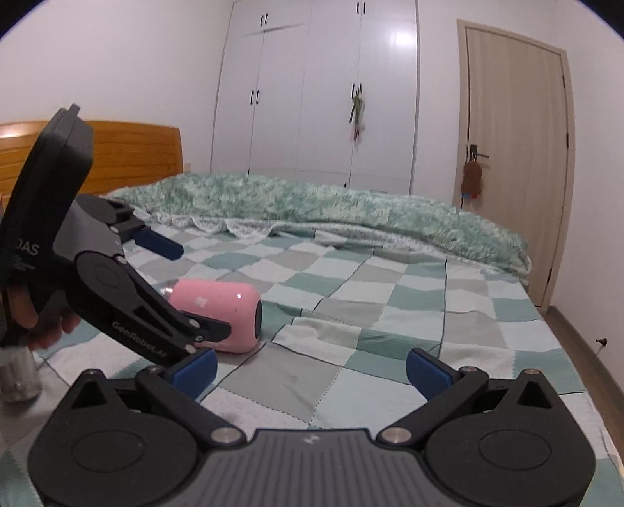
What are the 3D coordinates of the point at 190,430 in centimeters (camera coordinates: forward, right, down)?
(5.8, -2.9, 3.6)

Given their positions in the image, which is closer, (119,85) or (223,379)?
(223,379)

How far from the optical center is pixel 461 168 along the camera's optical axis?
1644 millimetres

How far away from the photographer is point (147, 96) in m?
1.480

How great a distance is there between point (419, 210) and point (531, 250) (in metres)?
1.425

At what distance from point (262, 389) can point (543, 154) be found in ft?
7.185

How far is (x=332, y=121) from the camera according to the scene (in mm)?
1855

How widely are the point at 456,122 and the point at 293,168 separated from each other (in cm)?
123.3

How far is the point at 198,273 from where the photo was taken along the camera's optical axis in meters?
0.540

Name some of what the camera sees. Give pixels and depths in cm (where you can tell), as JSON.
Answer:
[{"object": "wooden headboard", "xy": [129, 152], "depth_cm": 145.0}, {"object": "door", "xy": [511, 156], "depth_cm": 148.1}, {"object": "folded green blanket", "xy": [332, 211], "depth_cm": 86.9}, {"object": "steel tumbler", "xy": [18, 374]}]

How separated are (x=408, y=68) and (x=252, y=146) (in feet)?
4.456

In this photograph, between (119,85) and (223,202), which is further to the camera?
(119,85)

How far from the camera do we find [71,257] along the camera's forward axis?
11.6 cm

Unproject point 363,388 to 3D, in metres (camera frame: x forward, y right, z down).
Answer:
(0.273, 0.049, 0.105)

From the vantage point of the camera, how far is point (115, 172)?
1384mm

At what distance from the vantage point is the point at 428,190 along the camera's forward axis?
1.776 m

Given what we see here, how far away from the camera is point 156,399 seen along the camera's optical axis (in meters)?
0.069

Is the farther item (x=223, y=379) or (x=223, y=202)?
(x=223, y=202)
